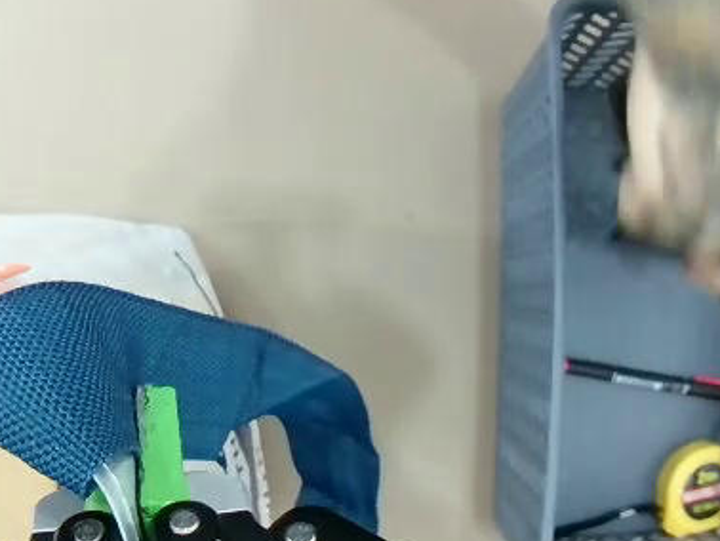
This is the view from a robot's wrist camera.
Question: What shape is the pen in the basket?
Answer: It is long, thin and straight.

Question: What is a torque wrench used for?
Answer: A torque wrench is used to tighten bolts or nuts to a specific torque.

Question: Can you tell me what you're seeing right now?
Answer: I see a blue woven strap by my gripper, a white item beneath it, and a grey plastic basket with a pen and a yellow tape measure inside, all on a beige surface, with a blurry hand at the upper right.

Question: The point at (646, 380) is how far from the camera? Give it in inches.
Answer: 13.1 inches.

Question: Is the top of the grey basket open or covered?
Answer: Open

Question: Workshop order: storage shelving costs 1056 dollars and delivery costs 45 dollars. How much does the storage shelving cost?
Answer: The storage shelving costs 1056 dollars.

